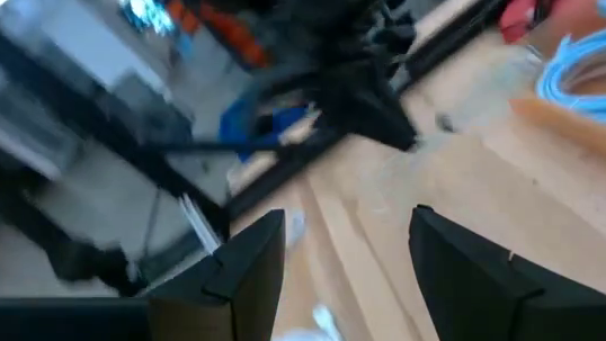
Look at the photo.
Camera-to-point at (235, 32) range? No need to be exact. Estimated at 105 in.
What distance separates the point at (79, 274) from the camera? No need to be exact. 27 in.
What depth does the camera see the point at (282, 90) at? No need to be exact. That's 10 in.
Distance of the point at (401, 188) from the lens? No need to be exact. The camera is 20 in from the point at (401, 188).
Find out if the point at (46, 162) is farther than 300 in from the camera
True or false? False
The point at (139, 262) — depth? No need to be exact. Approximately 31 in.
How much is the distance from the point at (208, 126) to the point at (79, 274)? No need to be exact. It comes to 123 in.
